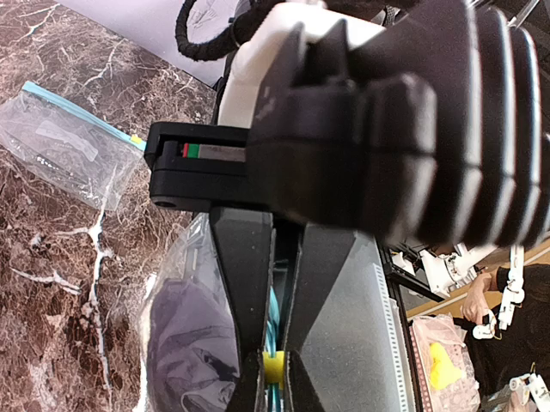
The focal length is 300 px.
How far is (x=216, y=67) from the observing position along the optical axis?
0.626 meters

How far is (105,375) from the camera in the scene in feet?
0.679

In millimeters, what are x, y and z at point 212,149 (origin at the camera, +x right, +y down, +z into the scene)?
(-18, -19, 94)

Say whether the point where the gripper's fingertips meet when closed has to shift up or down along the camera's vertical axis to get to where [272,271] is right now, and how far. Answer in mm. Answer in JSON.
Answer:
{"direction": "up", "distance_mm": 31}

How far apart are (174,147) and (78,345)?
0.229 m

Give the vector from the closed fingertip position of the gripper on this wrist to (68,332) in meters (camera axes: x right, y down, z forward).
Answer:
(-0.180, 0.058, 0.113)

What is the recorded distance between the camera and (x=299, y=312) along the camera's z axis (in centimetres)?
10.0

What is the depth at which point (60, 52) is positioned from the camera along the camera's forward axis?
13.55 inches

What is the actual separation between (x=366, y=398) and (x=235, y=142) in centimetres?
49.3

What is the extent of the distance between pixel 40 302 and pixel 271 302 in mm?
232

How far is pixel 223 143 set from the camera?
0.096 metres

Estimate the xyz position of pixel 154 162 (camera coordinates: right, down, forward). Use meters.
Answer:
(-0.038, -0.015, 0.094)

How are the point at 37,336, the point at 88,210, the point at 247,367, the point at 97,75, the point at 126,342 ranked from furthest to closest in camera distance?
the point at 97,75, the point at 88,210, the point at 126,342, the point at 37,336, the point at 247,367

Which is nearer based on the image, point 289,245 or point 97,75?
point 289,245

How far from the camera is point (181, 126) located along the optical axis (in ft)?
0.306

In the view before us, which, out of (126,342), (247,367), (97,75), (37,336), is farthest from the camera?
(97,75)

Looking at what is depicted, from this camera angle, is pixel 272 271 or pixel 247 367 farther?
pixel 272 271

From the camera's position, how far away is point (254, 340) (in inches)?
3.84

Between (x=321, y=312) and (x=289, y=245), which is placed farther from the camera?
(x=321, y=312)

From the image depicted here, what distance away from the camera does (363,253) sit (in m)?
0.652

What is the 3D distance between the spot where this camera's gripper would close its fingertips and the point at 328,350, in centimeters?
36.9

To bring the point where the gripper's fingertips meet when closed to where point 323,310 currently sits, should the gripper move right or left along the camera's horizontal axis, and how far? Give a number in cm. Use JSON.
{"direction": "right", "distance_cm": 8.8}

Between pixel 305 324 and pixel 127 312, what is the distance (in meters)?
0.225

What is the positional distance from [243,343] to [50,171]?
29.1cm

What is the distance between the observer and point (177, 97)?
49.1 cm

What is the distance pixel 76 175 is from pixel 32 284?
0.435 feet

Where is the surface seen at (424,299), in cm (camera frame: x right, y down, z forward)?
(48.6, 28.8, 79.9)
